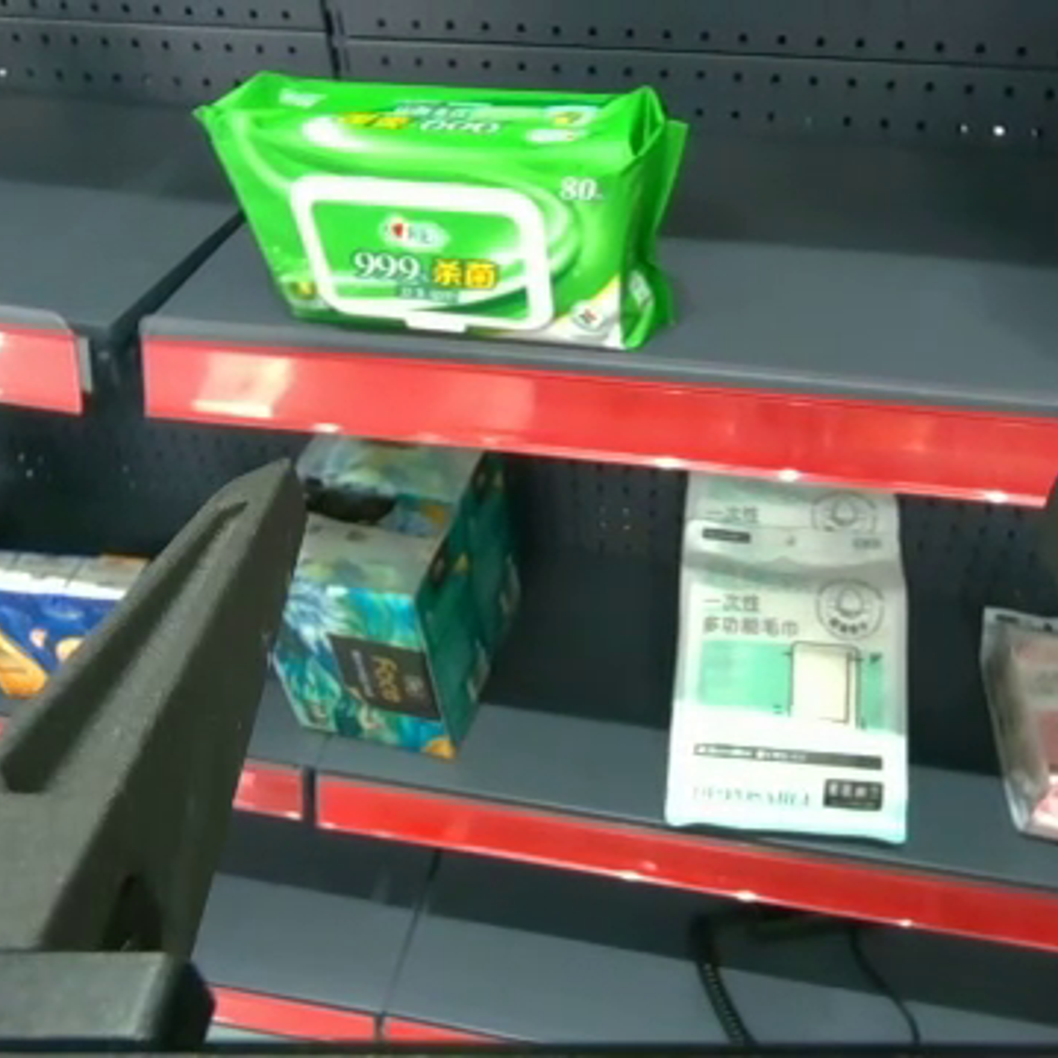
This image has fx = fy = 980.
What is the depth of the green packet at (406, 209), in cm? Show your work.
True span ≈ 17.7 cm
Edges: (241, 203), (658, 219)
Apparent span = √((658 - 241)² + (219 - 203)²) = 417 px
Distance from the camera = focal length · true span / apparent span = 980 · 17.7 / 417 = 41.6 cm
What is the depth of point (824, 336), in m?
0.452
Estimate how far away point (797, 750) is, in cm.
67.1
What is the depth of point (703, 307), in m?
0.474
